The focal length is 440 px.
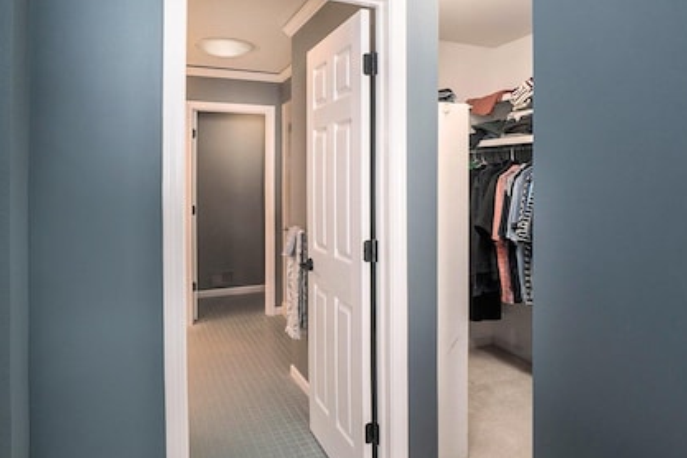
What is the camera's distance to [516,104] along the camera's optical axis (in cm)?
292

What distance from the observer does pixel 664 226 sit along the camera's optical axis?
0.84 metres

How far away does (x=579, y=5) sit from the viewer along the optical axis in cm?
97

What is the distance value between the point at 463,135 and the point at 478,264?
107 cm

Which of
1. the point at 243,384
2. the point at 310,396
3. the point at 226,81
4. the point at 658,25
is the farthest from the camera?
the point at 226,81

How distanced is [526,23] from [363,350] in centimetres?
265

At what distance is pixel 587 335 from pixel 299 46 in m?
2.61

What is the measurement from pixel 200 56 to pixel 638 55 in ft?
12.9

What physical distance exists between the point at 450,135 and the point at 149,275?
150cm

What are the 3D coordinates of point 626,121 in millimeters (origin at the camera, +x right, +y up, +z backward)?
(604, 231, -890)

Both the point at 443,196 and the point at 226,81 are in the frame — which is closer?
the point at 443,196

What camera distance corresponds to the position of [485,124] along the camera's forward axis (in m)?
3.27

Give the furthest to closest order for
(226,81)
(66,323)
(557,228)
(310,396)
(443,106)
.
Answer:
(226,81)
(310,396)
(443,106)
(66,323)
(557,228)

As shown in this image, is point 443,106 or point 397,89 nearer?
point 397,89

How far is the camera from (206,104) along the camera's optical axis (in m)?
4.44

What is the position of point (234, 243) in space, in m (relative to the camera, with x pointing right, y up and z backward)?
(-1.35, -0.15, -5.67)

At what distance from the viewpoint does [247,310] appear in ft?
16.5

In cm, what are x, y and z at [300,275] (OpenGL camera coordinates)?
(-25, -28, -276)

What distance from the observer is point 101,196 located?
4.48 ft

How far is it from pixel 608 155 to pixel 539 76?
11.9 inches

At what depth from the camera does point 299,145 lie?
2.96 meters

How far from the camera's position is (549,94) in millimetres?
1084

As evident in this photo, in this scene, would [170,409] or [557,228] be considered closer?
[557,228]
